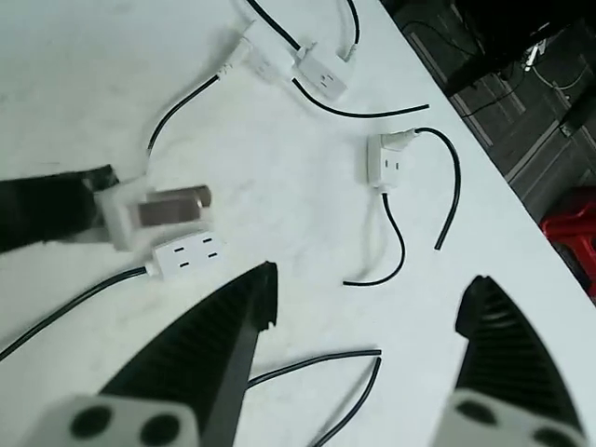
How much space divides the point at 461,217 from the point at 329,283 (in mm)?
173

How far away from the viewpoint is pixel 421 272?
0.412 meters

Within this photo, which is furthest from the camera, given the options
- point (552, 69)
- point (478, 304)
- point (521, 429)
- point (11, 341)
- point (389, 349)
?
point (552, 69)

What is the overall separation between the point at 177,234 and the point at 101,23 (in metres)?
0.178

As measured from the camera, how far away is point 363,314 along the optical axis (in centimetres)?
38.0

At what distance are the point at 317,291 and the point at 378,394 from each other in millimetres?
107

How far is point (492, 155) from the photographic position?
156.4cm

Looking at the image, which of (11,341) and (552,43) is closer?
(11,341)

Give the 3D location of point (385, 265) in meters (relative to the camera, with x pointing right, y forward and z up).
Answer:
(0.074, 0.397, -0.040)

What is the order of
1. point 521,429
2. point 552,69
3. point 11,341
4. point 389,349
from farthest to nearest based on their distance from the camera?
point 552,69, point 389,349, point 11,341, point 521,429

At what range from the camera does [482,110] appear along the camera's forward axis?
1587 mm

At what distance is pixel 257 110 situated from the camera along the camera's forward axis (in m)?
0.373

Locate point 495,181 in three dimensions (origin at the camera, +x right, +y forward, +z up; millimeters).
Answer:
(212, 474, 48)

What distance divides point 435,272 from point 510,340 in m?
0.328

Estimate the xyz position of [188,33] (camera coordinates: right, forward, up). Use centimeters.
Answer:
(-10.1, 36.1, 16.3)

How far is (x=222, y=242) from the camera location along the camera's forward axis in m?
0.342

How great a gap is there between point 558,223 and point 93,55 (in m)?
1.636

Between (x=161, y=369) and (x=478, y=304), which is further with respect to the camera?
(x=478, y=304)

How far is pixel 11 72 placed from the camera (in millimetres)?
303

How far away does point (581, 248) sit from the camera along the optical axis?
149.0 cm

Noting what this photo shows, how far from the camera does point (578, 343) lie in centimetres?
48.3

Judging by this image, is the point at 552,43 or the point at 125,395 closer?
the point at 125,395

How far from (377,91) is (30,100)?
0.997 ft
